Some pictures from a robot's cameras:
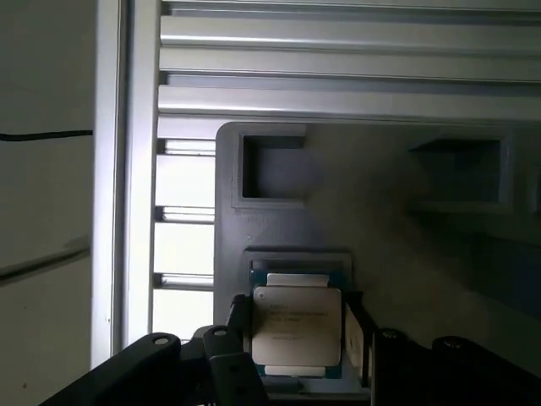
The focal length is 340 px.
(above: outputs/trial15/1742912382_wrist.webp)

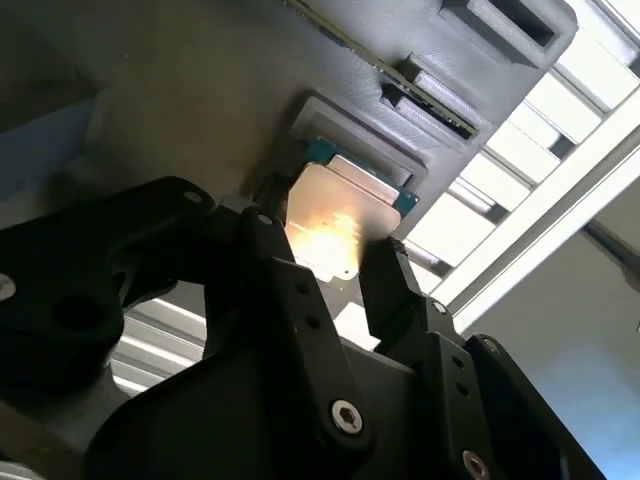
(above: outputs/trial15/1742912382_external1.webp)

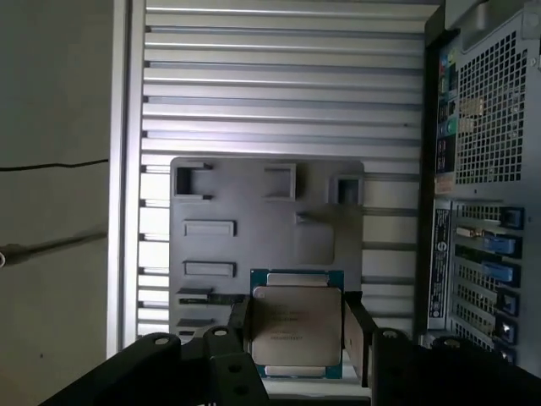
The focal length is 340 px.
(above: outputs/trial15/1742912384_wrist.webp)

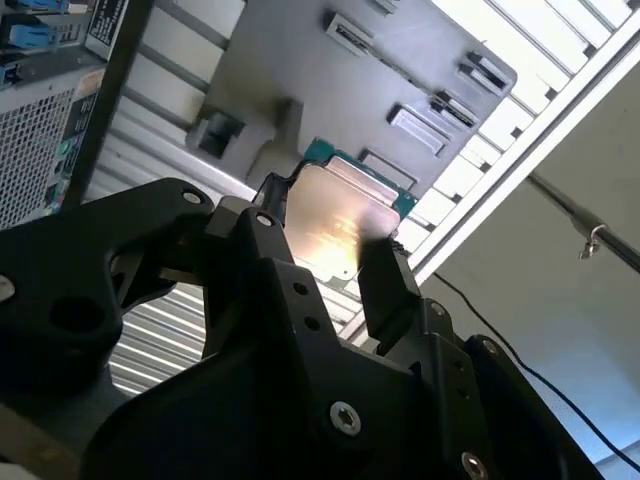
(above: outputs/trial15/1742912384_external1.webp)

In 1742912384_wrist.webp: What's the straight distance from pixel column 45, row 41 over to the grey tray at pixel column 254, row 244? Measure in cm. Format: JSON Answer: {"value_cm": 130.6}
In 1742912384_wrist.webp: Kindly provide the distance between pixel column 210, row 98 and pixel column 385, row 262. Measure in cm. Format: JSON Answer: {"value_cm": 27.5}
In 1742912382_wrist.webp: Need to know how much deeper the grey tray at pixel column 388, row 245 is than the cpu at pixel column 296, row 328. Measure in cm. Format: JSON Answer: {"value_cm": 3.1}
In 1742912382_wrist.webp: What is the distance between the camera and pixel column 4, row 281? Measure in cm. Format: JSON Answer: {"value_cm": 102.4}
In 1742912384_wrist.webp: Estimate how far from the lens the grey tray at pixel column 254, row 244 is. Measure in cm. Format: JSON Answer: {"value_cm": 37.8}
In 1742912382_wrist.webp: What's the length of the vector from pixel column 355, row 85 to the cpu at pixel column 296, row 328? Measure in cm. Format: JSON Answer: {"value_cm": 13.7}
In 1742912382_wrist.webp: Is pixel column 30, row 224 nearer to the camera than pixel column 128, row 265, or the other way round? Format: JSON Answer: {"value": "pixel column 128, row 265"}
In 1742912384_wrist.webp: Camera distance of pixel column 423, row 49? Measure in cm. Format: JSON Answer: {"value_cm": 37.1}
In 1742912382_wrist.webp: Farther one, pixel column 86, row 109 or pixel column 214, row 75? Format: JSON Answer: {"value": "pixel column 86, row 109"}
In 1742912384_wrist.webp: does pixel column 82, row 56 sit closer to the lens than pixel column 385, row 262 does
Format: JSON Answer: {"value": false}
